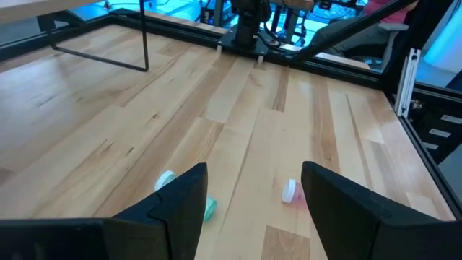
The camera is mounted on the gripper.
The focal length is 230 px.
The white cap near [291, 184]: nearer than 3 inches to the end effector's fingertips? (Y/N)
N

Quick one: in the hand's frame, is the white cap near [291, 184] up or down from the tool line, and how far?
down 3.5 inches

